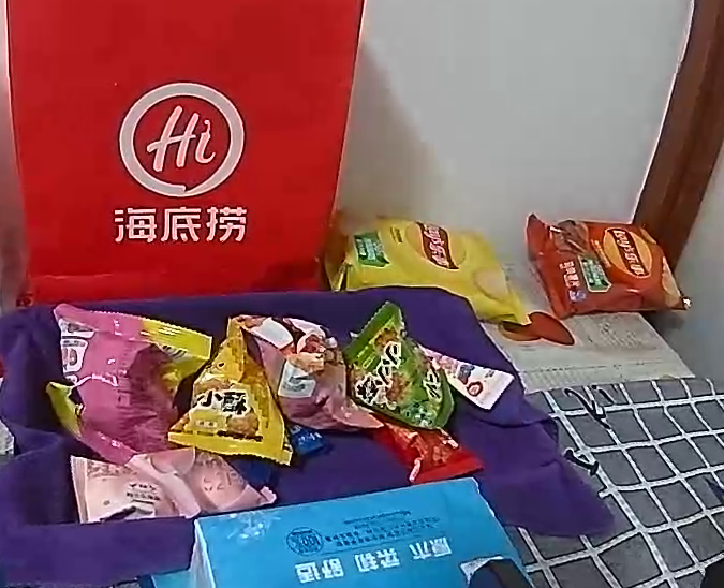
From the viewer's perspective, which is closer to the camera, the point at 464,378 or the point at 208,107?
the point at 208,107

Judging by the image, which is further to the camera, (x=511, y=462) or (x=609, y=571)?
(x=511, y=462)

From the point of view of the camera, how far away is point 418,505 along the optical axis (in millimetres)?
321

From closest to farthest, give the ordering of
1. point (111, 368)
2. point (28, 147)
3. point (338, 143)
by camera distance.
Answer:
1. point (111, 368)
2. point (28, 147)
3. point (338, 143)

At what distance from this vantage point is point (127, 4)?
0.362 meters

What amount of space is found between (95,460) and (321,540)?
156mm

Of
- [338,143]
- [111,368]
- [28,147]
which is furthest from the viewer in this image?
[338,143]

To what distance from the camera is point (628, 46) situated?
25.78 inches

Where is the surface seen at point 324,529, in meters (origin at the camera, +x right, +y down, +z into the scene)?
(-0.016, 0.110, 0.296)

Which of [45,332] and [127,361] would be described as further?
[45,332]

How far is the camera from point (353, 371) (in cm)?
43.2

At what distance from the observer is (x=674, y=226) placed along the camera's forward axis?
0.760 m

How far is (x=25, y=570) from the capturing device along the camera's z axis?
0.921ft

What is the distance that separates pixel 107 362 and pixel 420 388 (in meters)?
0.191

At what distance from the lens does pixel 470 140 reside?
2.123 feet

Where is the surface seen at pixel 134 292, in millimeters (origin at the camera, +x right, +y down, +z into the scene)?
(-169, -3, 475)

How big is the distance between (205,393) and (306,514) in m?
0.103

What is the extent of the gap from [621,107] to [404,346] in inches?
18.30

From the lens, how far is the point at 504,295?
1.951ft

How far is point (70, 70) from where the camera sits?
373 millimetres

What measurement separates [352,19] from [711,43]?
0.483 m

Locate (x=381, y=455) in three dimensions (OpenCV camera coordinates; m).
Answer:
(0.014, 0.103, 0.418)

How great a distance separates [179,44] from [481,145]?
1.157 ft
